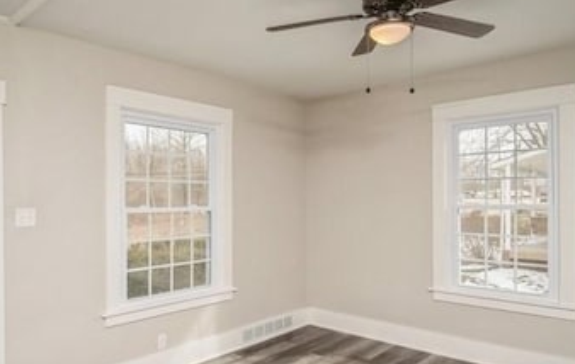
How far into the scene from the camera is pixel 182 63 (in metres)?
3.95

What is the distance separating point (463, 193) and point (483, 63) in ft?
3.84

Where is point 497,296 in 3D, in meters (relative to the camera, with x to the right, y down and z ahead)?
(1.82, 1.01, 4.06)

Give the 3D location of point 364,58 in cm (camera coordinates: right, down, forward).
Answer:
(64, -103, 393)

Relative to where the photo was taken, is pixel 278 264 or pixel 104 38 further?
pixel 278 264

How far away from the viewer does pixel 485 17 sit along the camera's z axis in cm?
312

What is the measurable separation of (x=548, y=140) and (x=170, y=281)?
11.2ft

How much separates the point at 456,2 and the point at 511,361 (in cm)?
297

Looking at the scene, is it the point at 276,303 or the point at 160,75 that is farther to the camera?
the point at 276,303

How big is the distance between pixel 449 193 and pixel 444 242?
468 millimetres

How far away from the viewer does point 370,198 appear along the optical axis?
4.91 metres

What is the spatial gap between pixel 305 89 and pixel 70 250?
285 cm

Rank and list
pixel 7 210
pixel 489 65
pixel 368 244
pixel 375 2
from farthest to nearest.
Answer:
pixel 368 244
pixel 489 65
pixel 7 210
pixel 375 2

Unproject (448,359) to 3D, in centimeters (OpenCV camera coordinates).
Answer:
(146, 163, 421)

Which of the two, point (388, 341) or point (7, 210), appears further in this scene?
point (388, 341)

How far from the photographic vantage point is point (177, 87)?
3982mm

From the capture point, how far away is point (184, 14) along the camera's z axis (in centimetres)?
293

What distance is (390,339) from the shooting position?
15.4ft

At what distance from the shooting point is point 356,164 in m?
5.03

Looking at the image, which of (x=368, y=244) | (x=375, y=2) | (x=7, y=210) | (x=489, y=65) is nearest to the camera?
(x=375, y=2)

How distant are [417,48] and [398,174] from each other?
142 centimetres

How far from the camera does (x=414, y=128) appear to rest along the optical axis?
4.60 meters

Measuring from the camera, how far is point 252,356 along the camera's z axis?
4247 mm
